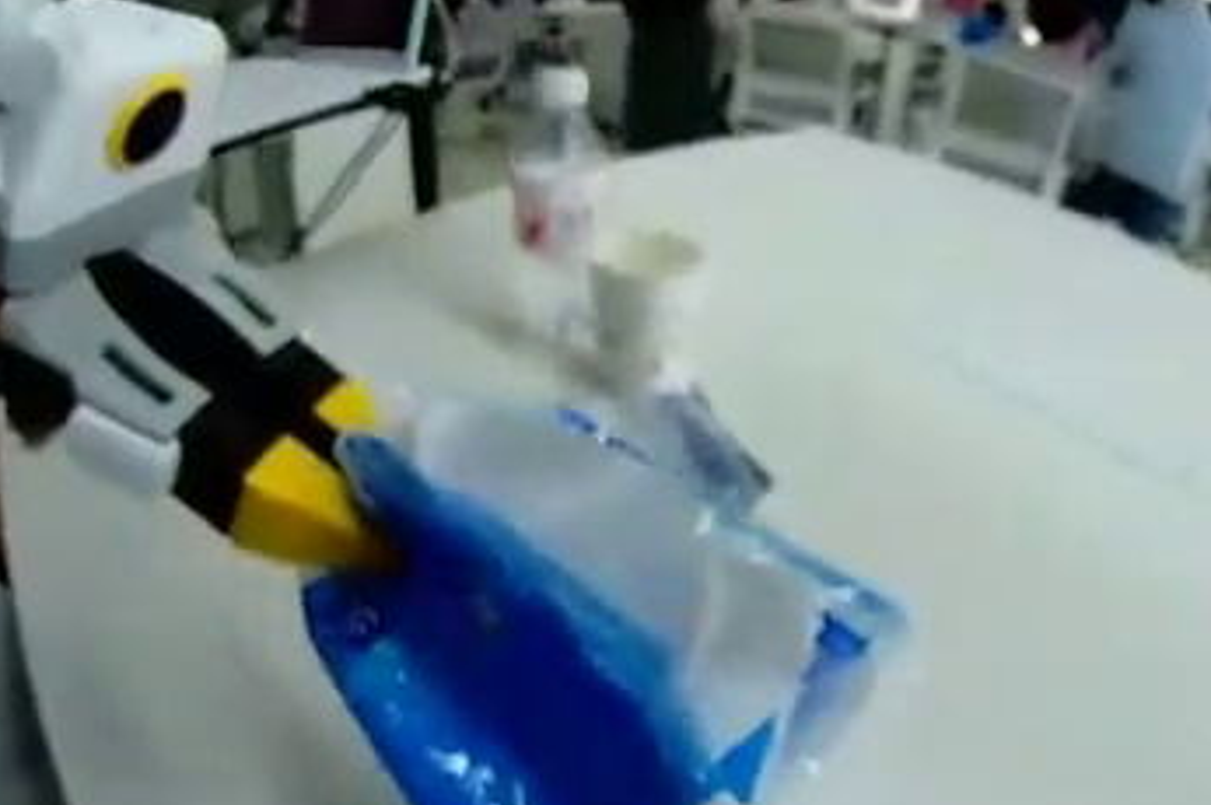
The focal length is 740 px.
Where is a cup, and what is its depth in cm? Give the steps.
Location: (642, 337)
Edge pixels: (593, 308), (694, 308)
Size in pixels = 694 − 593 = 101 px
Real size ≈ 5.7 cm
Depth = focal length × real size ÷ size in pixels = 740 × 5.7 ÷ 101 = 41.8 cm
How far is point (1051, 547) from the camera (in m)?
0.363
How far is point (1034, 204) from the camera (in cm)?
89.0
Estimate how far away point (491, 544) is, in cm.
16.1
